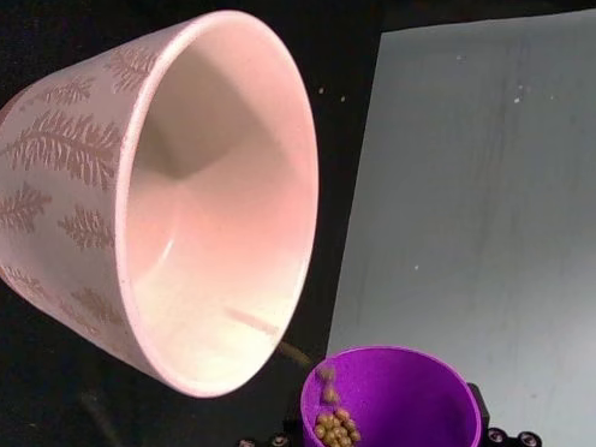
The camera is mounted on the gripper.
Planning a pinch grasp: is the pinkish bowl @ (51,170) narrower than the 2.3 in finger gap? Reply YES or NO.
NO.

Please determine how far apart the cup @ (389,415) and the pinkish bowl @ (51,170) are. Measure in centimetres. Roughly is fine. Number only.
13

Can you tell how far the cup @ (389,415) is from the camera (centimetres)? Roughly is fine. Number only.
16

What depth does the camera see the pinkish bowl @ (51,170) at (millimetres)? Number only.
128

